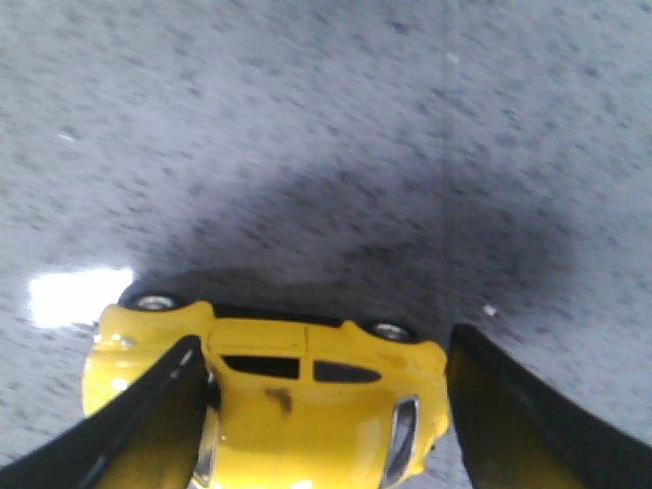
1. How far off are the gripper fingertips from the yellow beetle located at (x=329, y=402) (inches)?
0.3 in
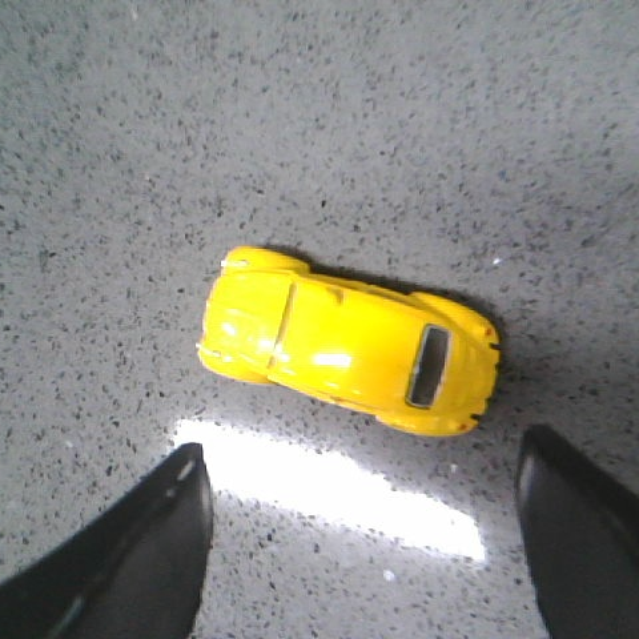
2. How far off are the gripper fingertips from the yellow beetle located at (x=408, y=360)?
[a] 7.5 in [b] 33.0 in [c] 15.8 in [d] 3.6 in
[d]
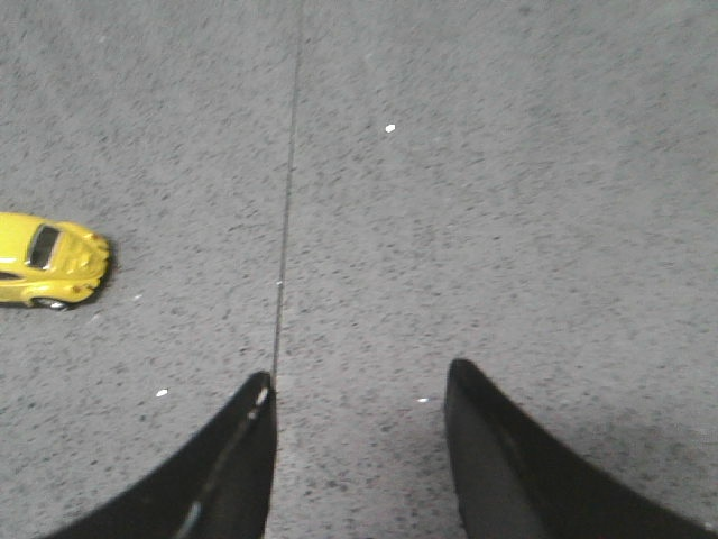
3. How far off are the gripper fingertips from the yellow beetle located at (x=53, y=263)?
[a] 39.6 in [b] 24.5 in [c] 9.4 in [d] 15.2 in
[c]
